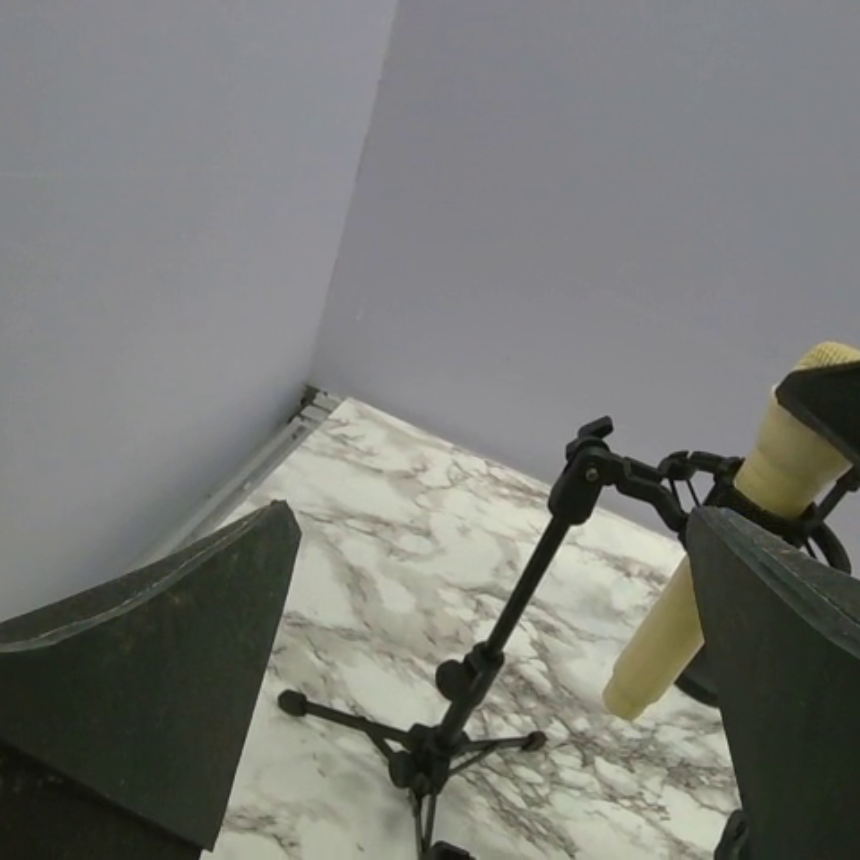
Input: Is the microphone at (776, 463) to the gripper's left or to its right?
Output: right
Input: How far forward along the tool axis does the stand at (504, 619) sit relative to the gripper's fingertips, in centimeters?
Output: 8.6cm
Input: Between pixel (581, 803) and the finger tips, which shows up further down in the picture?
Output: pixel (581, 803)
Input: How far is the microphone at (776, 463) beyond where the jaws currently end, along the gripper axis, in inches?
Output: 4.1in
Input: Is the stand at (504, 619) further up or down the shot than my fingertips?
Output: down
